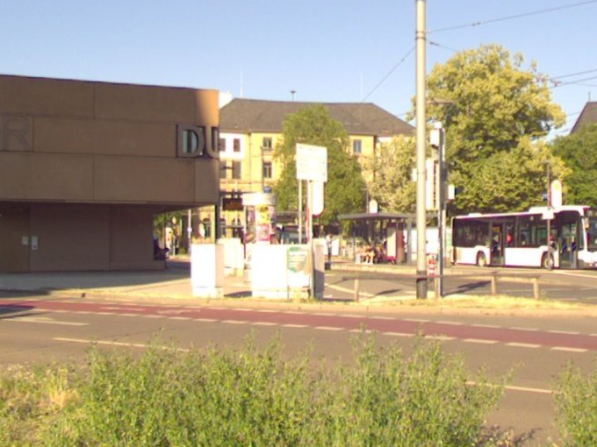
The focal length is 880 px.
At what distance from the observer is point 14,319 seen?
58.2 ft

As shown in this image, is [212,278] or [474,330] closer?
[474,330]

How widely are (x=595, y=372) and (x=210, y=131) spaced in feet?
93.7

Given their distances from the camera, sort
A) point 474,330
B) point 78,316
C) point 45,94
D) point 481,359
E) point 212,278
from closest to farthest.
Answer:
point 481,359 < point 474,330 < point 78,316 < point 212,278 < point 45,94

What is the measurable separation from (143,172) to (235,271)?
20.0ft

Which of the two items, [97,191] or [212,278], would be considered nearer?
[212,278]

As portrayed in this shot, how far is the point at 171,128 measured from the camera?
36.3 m

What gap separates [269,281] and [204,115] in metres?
17.0

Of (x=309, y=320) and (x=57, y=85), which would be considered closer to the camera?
(x=309, y=320)

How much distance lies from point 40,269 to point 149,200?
5939mm

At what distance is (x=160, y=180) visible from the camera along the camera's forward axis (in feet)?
118

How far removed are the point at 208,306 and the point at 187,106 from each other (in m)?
18.3

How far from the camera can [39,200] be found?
34560 mm

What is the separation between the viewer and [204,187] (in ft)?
120

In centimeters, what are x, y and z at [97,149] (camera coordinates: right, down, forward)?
(-791, -288, 3533)

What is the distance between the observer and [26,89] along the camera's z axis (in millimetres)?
34502

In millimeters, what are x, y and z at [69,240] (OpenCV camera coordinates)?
(-9723, 688, 38336)

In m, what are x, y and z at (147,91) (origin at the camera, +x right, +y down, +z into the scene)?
(-6.05, -5.22, 36.02)

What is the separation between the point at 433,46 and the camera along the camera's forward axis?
21214mm

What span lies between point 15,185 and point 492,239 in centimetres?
2317

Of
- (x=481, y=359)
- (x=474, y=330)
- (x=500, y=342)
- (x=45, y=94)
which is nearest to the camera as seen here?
(x=481, y=359)

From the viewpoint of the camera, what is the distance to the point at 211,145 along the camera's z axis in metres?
37.2

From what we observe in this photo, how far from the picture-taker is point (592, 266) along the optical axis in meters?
36.9
